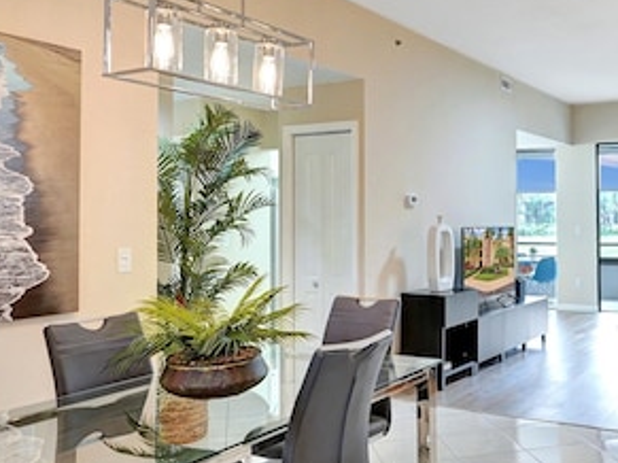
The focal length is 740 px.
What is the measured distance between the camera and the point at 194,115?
6928 mm

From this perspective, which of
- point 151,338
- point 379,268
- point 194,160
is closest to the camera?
point 151,338

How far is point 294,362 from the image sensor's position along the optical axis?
10.6 ft

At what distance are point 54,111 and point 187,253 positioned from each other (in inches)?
59.7

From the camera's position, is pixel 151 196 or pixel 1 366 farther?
pixel 151 196

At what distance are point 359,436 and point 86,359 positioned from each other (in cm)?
114

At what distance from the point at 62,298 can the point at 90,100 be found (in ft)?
3.01

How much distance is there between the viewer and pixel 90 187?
142 inches

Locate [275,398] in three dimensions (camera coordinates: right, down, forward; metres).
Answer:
(-0.11, 0.57, 2.62)

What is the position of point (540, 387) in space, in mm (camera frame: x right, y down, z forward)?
(1823, 1228, 5687)

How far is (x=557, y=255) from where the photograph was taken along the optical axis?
32.9 ft

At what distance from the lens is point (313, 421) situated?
2.19m

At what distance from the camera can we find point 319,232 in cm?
596

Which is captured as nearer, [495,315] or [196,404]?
[196,404]

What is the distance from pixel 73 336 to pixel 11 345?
55 cm

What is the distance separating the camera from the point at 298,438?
2152 mm

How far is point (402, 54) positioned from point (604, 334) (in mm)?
4237

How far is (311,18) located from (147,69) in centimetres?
277

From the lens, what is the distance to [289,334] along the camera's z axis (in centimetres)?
251

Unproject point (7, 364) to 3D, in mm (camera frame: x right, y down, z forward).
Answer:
(-1231, 542, 3320)

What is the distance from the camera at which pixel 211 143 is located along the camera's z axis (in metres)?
4.85

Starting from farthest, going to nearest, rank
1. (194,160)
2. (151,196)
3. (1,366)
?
(194,160) → (151,196) → (1,366)

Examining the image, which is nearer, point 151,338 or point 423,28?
point 151,338
